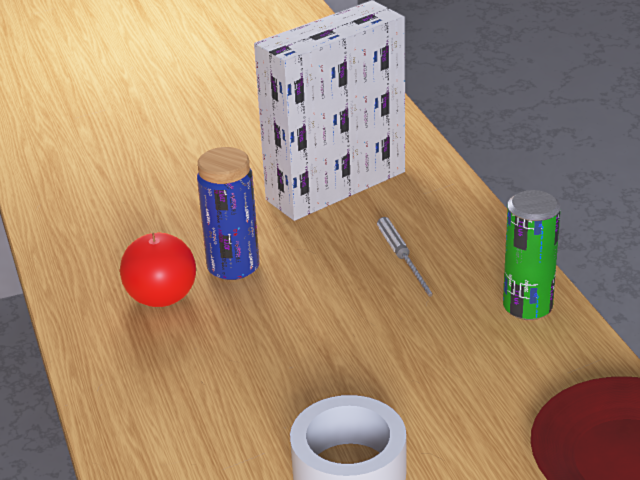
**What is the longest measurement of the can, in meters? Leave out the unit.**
0.14

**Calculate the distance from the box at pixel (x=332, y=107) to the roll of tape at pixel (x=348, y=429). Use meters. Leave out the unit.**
0.43

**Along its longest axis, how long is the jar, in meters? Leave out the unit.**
0.15

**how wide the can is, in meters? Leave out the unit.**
0.05

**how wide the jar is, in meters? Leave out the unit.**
0.06

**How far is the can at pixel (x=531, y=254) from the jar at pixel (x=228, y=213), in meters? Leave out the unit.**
0.32

